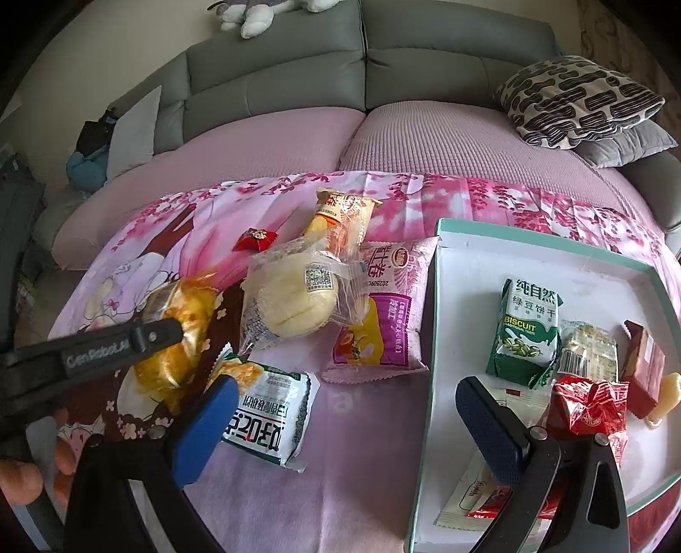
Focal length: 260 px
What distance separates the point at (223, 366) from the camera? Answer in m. 0.145 metres
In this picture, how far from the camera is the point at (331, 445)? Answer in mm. 135 millimetres
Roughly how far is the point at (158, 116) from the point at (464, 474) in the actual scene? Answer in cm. 146.0 centimetres
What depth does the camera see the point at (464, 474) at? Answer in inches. 4.2 inches
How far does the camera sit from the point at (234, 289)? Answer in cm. 21.8 centimetres
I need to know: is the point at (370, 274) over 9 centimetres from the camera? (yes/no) Yes
